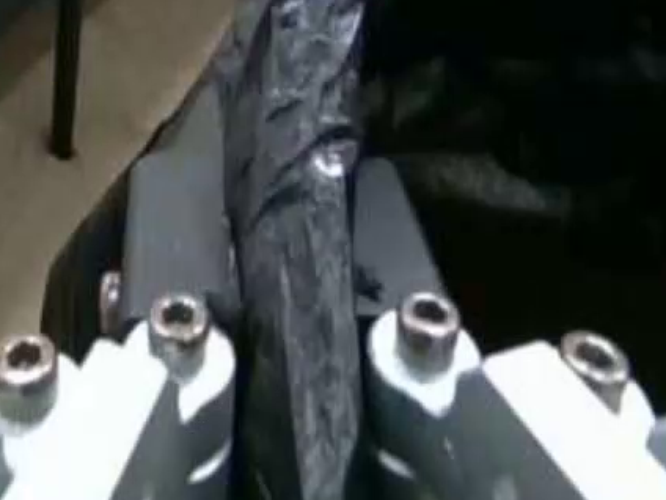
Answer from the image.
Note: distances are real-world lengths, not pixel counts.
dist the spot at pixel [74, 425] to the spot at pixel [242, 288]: 3.0cm
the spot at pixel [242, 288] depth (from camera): 10.2cm
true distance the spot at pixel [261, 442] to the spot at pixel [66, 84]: 72.9cm
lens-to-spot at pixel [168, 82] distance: 94.0cm
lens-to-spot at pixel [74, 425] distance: 7.8cm
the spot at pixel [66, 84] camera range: 76.0cm
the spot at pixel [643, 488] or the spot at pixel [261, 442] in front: the spot at pixel [643, 488]
